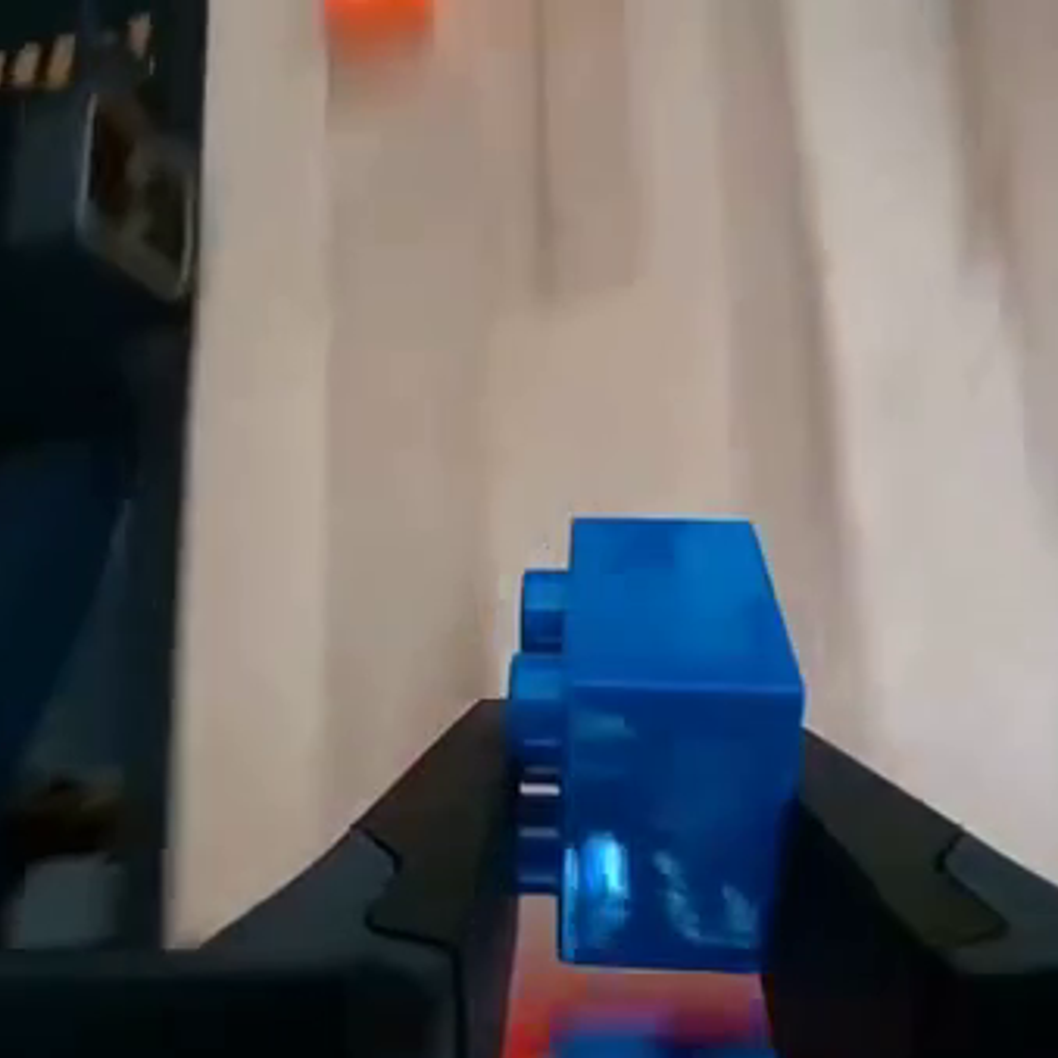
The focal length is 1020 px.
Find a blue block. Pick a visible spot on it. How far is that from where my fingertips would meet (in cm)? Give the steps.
Where the fingertips would meet: at (629, 739), depth ~ 10.9 cm
Blue block: at (660, 703), depth ~ 7.9 cm
Ahead = object depth - fingertip depth = 7.9 - 10.9 = -3.0 cm
Right of the fingertips ~ 0.0 cm
Down from the fingertips ~ -0.8 cm
Distance = sqrt(ahead**2 + right**2 + down**2) = sqrt((-3.0)**2 + 0.0**2 + (-0.8)**2) = 3.1 cm
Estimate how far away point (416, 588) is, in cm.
27.0
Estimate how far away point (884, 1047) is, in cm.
6.7
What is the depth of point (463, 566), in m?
0.27
